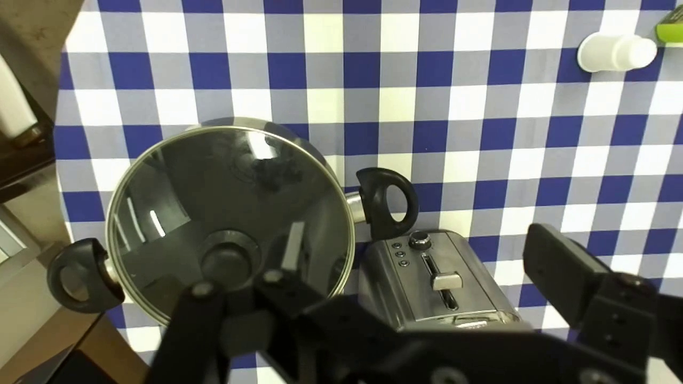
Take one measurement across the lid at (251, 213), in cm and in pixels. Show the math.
Physical size: about 23.1 cm
Edges: (107, 238), (344, 197)
Size in pixels = sqrt((344 - 107)^2 + (238 - 197)^2) = 241 px
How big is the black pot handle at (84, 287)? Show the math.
Physical size: about 7.5 cm
Edges: (67, 246), (95, 312)
Size in pixels = sqrt((95 - 67)^2 + (312 - 246)^2) = 72 px
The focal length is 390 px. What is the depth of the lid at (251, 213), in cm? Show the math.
Distance = focal length * physical size / size in pixels = 390 * 23.1 / 241 = 37.4 cm
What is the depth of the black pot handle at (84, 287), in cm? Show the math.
Distance = focal length * physical size / size in pixels = 390 * 7.5 / 72 = 40.6 cm
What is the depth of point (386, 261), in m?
0.47
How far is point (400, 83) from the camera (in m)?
0.46
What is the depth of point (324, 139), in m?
0.47
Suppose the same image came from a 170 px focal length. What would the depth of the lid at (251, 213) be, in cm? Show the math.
Distance = focal length * physical size / size in pixels = 170 * 23.1 / 241 = 16.3 cm
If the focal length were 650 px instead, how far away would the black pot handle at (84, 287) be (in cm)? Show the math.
Distance = focal length * physical size / size in pixels = 650 * 7.5 / 72 = 67.7 cm
